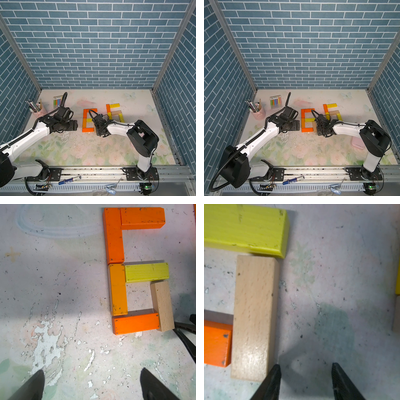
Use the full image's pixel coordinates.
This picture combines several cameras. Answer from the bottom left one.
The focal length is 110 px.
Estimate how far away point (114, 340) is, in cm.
21.2
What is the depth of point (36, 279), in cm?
18.9
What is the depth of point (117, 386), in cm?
21.3
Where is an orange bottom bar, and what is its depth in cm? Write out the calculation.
Position in the image: (136, 323)
Opposite edges: (134, 311), (137, 332)
Apparent span = √((137 − 134)² + (332 − 311)²) = 21 px
True span ≈ 3.9 cm
Distance = focal length × true span / apparent span = 110 × 3.9 / 21 = 20.4 cm
